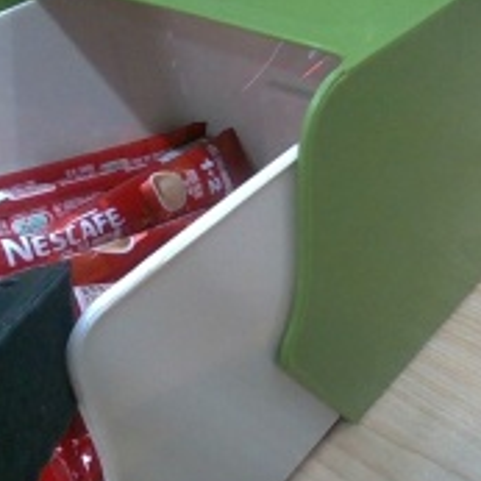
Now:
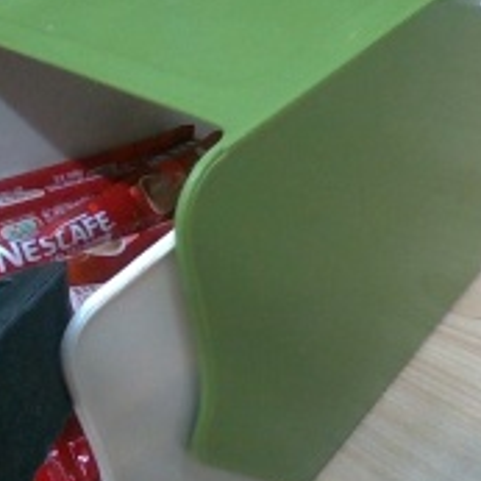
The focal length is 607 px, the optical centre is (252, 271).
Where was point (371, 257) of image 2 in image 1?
[436, 200]
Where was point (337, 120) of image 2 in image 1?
[427, 62]
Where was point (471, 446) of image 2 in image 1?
out of view
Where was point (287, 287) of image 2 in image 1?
[372, 213]
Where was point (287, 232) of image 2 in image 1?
[378, 159]
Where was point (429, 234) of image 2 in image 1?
out of view
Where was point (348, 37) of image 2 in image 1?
out of view
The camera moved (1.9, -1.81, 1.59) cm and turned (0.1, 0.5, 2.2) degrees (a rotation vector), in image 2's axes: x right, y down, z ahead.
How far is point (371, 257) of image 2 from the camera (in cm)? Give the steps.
In image 1: (436, 200)
Lens distortion: small
Without the rotation = (436, 200) rotated by (-0.1, -0.5, -2.2) degrees = (427, 194)
Shift in y = 194 - 257 = -63 px
Pixels from centre = 194 - 271 = -77 px
Depth = (focal length × move down - pixels from centre × move ahead) / shift = (607 × (-1.81) - (-77) × 1.59) / (-63) = (-1098.67 - (-122.43)) / (-63) = -976.24 / (-63) = 15.5 cm
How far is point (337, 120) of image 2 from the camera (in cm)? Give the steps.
In image 1: (427, 62)
Lens distortion: small
Without the rotation = (427, 62) rotated by (-0.1, -0.5, -2.2) degrees = (413, 57)
Shift in x = 413 - 337 = 76 px
Pixels from centre = 413 - 252 = 161 px
Depth = (focal length × move right - pixels from centre × move ahead) / shift = (607 × 1.9 - 161 × 1.59) / 76 = (1153.3 - 255.99) / 76 = 897.31 / 76 = 11.8 cm
